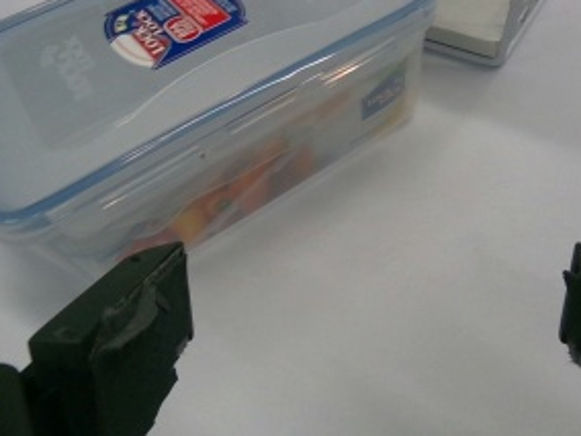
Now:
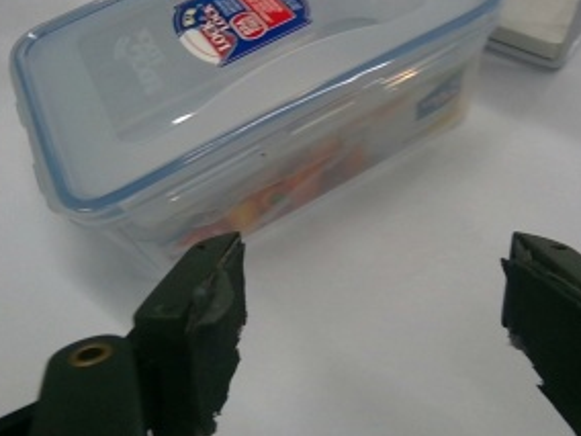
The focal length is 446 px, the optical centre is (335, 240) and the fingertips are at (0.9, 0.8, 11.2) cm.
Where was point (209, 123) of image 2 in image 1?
[143, 126]
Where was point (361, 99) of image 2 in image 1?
[302, 95]
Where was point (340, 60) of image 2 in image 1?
[278, 58]
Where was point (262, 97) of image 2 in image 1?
[199, 97]
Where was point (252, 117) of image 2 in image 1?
[189, 117]
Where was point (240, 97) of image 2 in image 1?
[175, 98]
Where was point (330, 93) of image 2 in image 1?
[269, 89]
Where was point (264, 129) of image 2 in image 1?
[202, 129]
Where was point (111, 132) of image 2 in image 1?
[36, 140]
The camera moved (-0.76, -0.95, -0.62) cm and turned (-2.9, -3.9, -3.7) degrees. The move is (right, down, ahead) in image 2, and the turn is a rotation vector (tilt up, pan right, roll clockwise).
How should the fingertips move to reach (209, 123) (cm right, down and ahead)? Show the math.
Match in image 1: (143, 126)
Lens distortion: small
Without the rotation = (143, 126) rotated by (2.9, 3.9, 3.7) degrees = (184, 94)
Shift in y = 94 − 123 = -29 px
Pixels from centre = 94 − 240 = -146 px
Depth = (focal length × move down − pixels from centre × move ahead) / shift = (446 × (-0.95) − (-146) × (-0.62)) / (-29) = (-423.7 − 90.52) / (-29) = -514.22 / (-29) = 17.7 cm
Right of the camera = (x − centre x) × depth / focal length = (209 − 335) × 17.7 / 446 = -5.0 cm
Down from the camera = (y − centre y) × depth / focal length = (123 − 240) × 17.7 / 446 = -4.6 cm
Offset = (right, down, depth) − fingertips = (-5.0, -4.6, 17.7) − (0.9, 0.8, 11.2) = (-5.9, -5.4, 6.5) cm
Between the fingers? no
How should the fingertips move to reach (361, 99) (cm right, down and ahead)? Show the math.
Match in image 1: (302, 95)
Lens distortion: small
Without the rotation = (302, 95) rotated by (2.9, 3.9, 3.7) degrees = (342, 69)
Shift in y = 69 − 99 = -30 px
Pixels from centre = 69 − 240 = -171 px
Depth = (focal length × move down − pixels from centre × move ahead) / shift = (446 × (-0.95) − (-171) × (-0.62)) / (-30) = (-423.7 − 106.02) / (-30) = -529.72 / (-30) = 17.7 cm
Right of the camera = (x − centre x) × depth / focal length = (361 − 335) × 17.7 / 446 = 1.0 cm
Down from the camera = (y − centre y) × depth / focal length = (99 − 240) × 17.7 / 446 = -5.6 cm
Offset = (right, down, depth) − fingertips = (1.0, -5.6, 17.7) − (0.9, 0.8, 11.2) = (0.1, -6.4, 6.5) cm
Between the fingers? no
